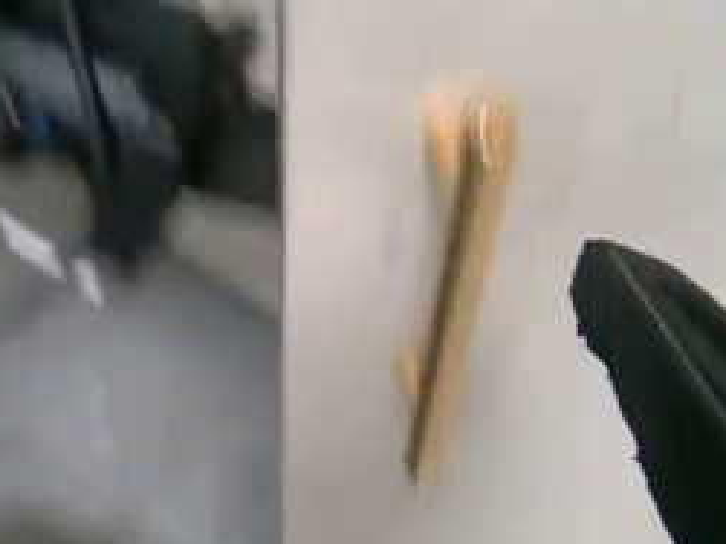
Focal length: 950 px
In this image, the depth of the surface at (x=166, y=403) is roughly 0.96 m.
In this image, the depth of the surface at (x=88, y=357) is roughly 0.99 m.
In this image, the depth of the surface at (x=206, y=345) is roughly 1.01 m.
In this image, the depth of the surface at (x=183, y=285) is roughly 1.05 m.
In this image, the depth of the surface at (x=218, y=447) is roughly 0.94 m.
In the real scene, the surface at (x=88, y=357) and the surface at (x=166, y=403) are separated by 0.11 m, point to point.
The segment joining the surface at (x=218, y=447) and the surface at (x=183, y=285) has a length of 0.21 m.
